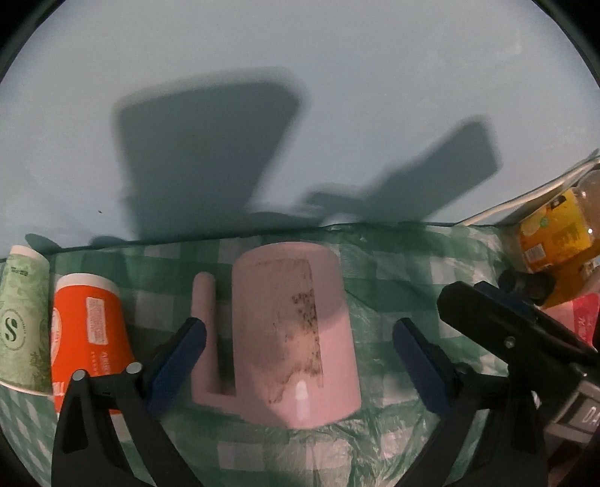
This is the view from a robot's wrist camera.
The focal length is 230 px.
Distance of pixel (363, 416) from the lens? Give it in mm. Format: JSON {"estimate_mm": 154}
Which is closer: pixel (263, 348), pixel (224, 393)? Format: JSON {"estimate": "pixel (263, 348)"}
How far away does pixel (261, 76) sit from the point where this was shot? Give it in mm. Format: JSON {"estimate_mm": 71}
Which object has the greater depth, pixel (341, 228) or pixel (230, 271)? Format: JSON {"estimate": "pixel (341, 228)"}
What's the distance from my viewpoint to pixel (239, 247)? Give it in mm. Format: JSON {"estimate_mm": 188}
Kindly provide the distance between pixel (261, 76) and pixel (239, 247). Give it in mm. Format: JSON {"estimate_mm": 139}
